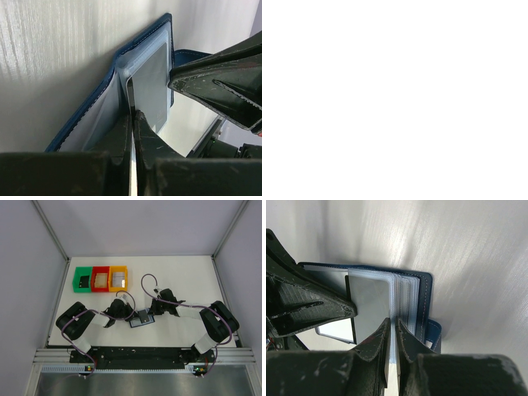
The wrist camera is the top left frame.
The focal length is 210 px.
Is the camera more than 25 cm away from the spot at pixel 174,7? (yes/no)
No.
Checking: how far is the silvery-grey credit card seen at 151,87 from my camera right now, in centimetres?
15.6 cm.
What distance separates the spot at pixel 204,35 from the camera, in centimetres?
25.9 cm.
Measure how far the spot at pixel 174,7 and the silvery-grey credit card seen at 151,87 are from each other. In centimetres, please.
7.7 cm.
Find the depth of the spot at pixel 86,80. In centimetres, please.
12.1 cm.
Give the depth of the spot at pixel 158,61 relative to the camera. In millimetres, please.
155 mm.
